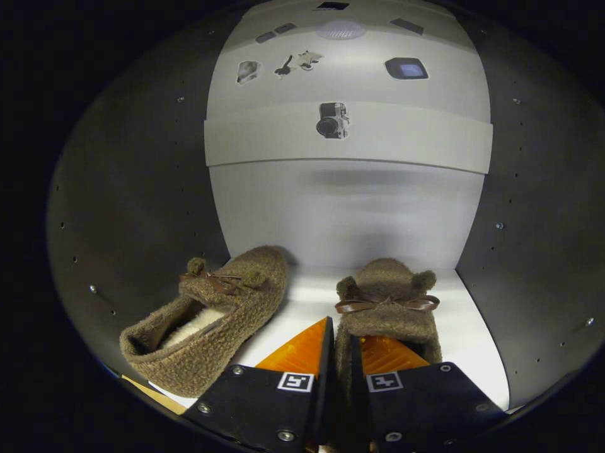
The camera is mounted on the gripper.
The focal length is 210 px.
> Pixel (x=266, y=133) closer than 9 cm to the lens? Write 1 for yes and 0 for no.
0
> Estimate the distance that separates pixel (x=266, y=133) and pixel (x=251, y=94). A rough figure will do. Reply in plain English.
Somewhere around 7 cm.
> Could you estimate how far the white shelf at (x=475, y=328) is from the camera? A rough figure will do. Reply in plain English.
I'd estimate 13 cm.
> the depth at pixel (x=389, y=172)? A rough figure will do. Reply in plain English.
Roughly 20 cm.
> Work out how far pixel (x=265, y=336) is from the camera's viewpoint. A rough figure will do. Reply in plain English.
Depth: 17 cm.
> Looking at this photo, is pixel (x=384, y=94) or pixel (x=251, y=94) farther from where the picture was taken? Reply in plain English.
I'd go with pixel (x=251, y=94).
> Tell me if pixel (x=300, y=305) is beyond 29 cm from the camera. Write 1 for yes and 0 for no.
0
